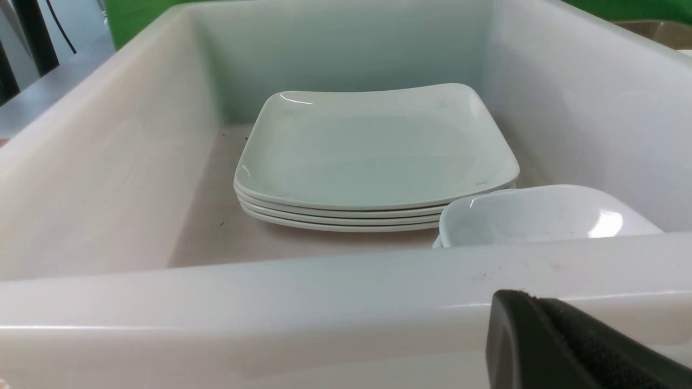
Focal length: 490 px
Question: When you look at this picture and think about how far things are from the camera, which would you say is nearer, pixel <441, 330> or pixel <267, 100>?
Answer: pixel <441, 330>

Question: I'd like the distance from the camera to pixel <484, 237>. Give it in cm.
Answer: 30.5

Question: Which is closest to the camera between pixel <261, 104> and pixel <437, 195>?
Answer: pixel <437, 195>

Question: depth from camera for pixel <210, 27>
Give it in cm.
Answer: 54.0

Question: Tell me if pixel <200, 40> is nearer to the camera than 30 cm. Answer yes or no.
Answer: No.

